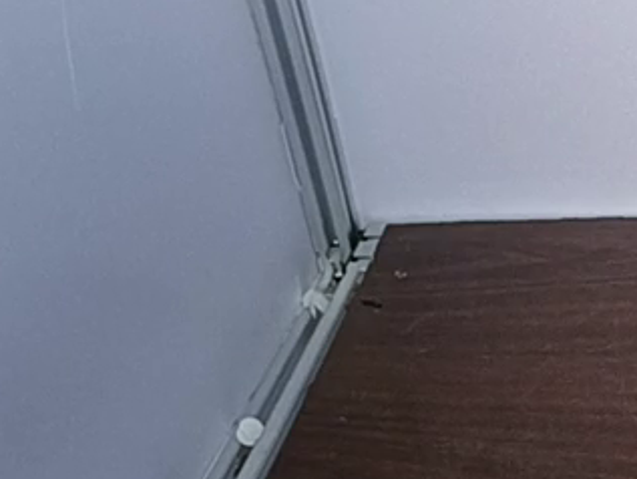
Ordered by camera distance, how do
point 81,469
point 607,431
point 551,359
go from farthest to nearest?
point 551,359, point 607,431, point 81,469

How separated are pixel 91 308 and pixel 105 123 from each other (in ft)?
0.290

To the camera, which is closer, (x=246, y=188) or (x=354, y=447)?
(x=354, y=447)

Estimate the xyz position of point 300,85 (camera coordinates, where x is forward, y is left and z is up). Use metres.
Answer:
(0.487, 0.013, 0.113)

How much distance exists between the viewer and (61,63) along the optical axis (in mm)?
276

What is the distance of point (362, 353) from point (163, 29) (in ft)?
0.687

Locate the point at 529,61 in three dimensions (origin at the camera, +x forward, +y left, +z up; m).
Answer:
(0.440, -0.145, 0.122)

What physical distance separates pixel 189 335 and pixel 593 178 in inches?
12.08

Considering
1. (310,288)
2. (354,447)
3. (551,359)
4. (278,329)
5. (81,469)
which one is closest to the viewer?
(81,469)

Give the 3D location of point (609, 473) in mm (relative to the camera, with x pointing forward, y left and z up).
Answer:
(259, -126, -98)

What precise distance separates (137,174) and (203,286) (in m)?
0.076

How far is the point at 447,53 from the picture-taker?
45.8cm

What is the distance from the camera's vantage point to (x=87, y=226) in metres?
0.285

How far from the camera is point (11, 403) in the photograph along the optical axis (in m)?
0.228

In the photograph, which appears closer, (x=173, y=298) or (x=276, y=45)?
(x=173, y=298)

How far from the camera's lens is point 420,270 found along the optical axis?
43.4cm

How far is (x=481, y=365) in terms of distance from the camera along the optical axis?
0.341 m

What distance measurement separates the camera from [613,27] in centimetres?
40.9

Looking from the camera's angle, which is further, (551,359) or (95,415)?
(551,359)

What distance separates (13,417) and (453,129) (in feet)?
1.193

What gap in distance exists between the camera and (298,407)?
34.5 centimetres

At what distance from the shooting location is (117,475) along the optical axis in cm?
26.9

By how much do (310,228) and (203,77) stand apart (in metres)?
0.166
